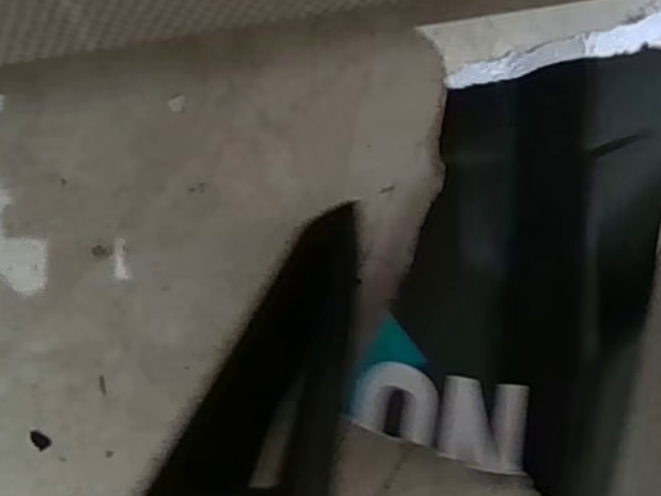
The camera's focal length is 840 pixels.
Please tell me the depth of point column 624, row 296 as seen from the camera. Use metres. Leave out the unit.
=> 0.108
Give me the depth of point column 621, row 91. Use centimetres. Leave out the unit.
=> 10.8
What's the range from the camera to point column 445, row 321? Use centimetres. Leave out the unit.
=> 11.3
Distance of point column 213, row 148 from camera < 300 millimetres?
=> Yes
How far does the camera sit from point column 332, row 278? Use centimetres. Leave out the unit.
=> 11.0
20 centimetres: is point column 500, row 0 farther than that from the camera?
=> No
